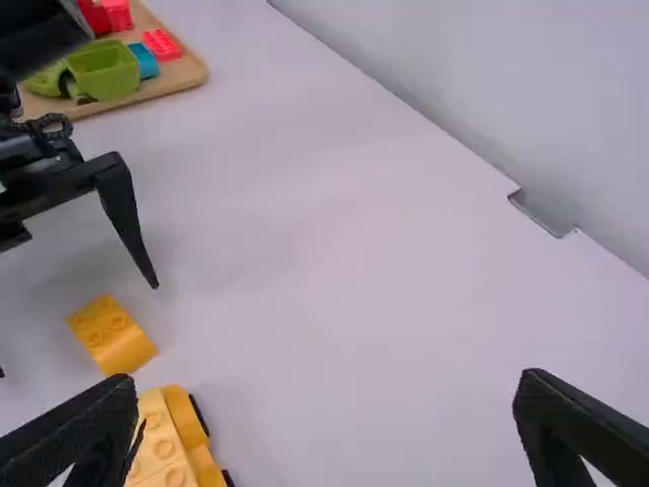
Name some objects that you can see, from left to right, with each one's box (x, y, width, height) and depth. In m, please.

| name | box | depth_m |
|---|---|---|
| wooden tray | [19, 0, 190, 120] | 0.499 |
| green toy truck | [23, 39, 117, 62] | 0.401 |
| orange toy block | [68, 294, 89, 82] | 0.251 |
| yellow toy vehicle | [126, 385, 108, 102] | 0.196 |
| blue toy block | [128, 43, 31, 36] | 0.470 |
| red toy block | [142, 28, 41, 33] | 0.524 |

